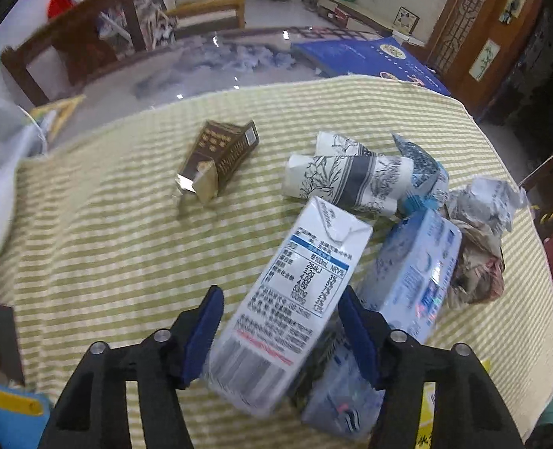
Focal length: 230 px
Checking: how far is the surface at [428, 396] from my camera right now? Answer in a sentence.

It's roughly 0.115 m from the lens.

Checking: how far is the surface at [337, 369] from my camera right now? Answer in a sentence.

It's roughly 0.095 m from the lens.

Checking: how far is the surface at [171, 79] from my camera right now? Answer in a sentence.

It's roughly 0.253 m from the lens.

Checking: how far is the surface at [131, 318] from my camera right now? Answer in a sentence.

It's roughly 0.134 m from the lens.

Checking: how far is the surface at [91, 198] from my camera right now? Answer in a sentence.

It's roughly 0.164 m from the lens.

